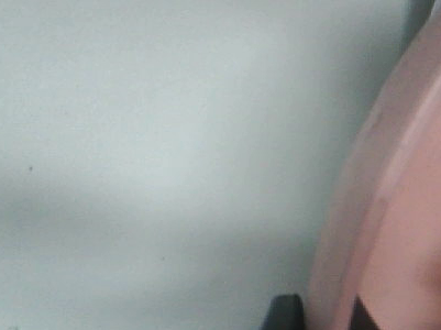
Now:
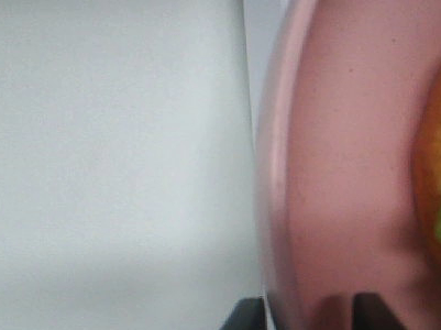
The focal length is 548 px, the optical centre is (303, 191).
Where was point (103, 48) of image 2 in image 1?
out of view
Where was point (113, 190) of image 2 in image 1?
[258, 104]
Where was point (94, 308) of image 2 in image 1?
[201, 201]
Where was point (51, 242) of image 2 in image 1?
[192, 127]
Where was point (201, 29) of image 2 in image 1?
out of view
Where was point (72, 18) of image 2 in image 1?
out of view
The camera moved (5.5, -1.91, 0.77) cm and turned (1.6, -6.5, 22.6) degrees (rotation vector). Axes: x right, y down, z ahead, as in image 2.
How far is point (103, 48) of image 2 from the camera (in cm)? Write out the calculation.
Same point in image 1: out of view, so can't triangulate
Depth ≈ 16.9 cm
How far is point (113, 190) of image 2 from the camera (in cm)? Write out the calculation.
Same point in image 1: (258, 104)
Lens distortion: small
With the camera's turn undone = (258, 104) rotated by (-1.6, 6.5, -22.6) degrees = (292, 131)
Disparity in x = 292 - 113 = 179 px
Pixels from centre = 292 - 303 = -11 px
Depth = (focal length * move right - pixels from centre * move ahead) / disparity = (548 * 5.5 - (-11) * 0.77) / 179 = (3014 - (-8.47)) / 179 = 3022.47 / 179 = 16.9 cm
